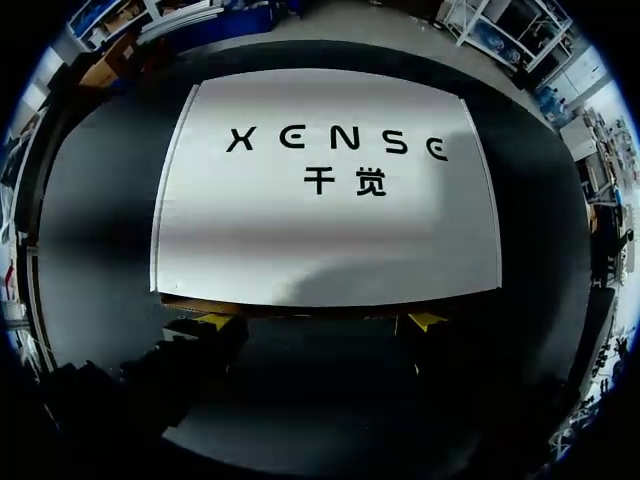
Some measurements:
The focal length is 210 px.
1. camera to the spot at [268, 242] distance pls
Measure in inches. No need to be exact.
3
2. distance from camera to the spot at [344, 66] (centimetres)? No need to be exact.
15
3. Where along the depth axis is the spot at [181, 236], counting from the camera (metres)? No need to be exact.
0.08
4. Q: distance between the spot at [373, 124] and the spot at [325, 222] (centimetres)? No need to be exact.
5
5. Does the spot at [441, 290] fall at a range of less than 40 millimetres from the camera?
no
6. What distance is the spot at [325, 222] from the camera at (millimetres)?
83
